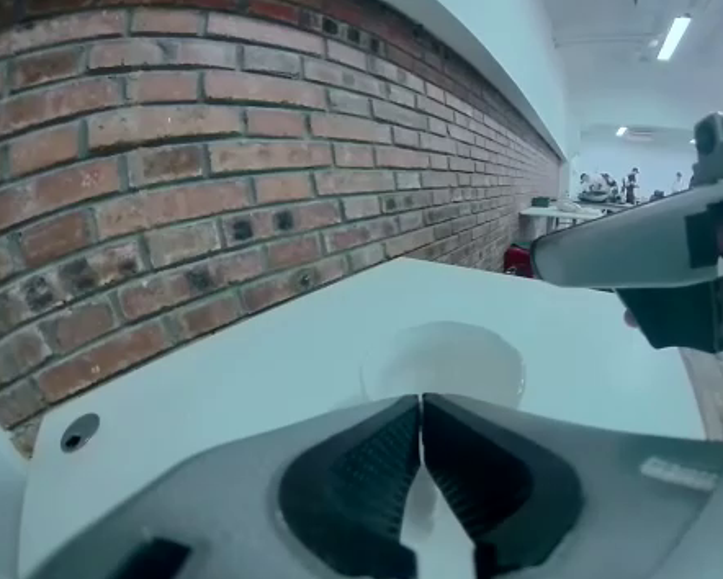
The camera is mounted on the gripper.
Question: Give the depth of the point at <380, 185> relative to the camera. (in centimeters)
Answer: 57.7 cm.

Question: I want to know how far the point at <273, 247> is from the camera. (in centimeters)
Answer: 43.9 cm.

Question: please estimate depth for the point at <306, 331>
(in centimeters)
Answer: 38.1 cm.

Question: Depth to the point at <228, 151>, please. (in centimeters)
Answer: 34.9 cm.

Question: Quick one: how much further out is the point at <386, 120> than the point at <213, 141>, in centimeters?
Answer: 21.1 cm.

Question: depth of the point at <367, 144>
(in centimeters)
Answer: 52.2 cm.

